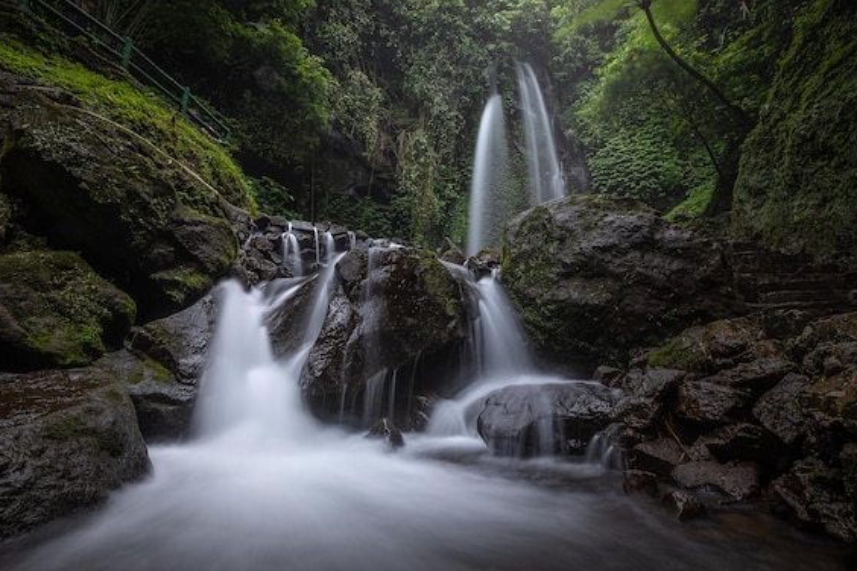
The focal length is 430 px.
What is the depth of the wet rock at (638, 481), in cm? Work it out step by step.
Endpoints: (622, 481), (658, 487)
Actual span ≈ 31.3 cm
Apparent span = √((658 − 622)² + (487 − 481)²) = 36 px
Depth = focal length × actual span / apparent span = 430 × 31.3 / 36 = 373.9 cm
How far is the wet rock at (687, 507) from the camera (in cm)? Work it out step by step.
Endpoints: (672, 489), (698, 518)
Actual span ≈ 27.8 cm
Apparent span = √((698 − 672)² + (518 − 489)²) = 39 px
Depth = focal length × actual span / apparent span = 430 × 27.8 / 39 = 306.5 cm
